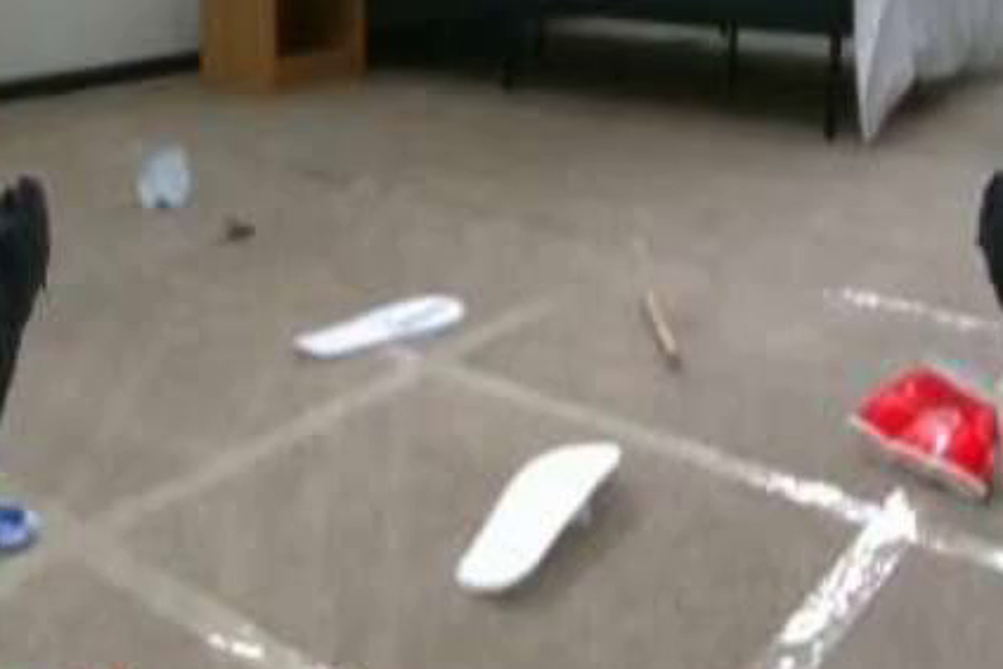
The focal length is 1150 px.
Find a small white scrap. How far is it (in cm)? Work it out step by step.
Position in the image: (415, 317)
Edge pixels: (297, 347), (463, 305)
Span in pixels = sqrt((463 - 297)^2 + (347 - 305)^2) = 171 px
True span ≈ 25.0 cm
Distance from the camera = focal length * true span / span in pixels = 1150 * 25.0 / 171 = 168.1 cm
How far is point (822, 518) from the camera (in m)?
1.134
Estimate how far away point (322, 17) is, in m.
3.460
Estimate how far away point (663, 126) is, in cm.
282.1
